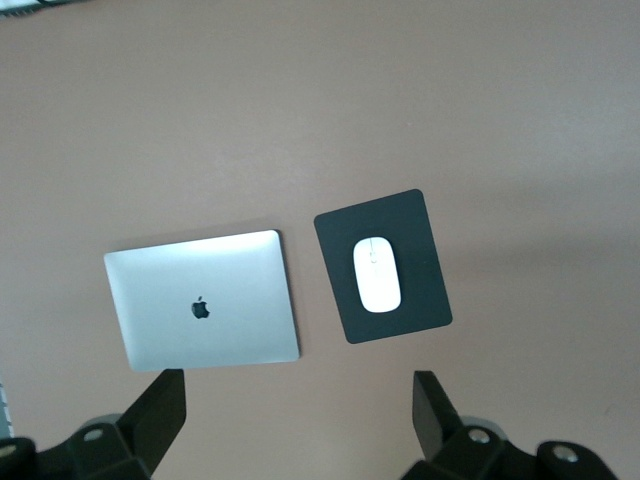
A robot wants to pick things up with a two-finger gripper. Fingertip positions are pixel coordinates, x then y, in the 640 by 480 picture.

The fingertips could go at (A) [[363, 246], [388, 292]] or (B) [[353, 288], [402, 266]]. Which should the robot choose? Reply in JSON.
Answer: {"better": "B", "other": "too_narrow"}

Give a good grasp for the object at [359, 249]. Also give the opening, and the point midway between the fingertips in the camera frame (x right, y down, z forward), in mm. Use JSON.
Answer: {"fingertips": [[350, 277], [403, 269]], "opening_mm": 79, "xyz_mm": [80, 43, 580]}

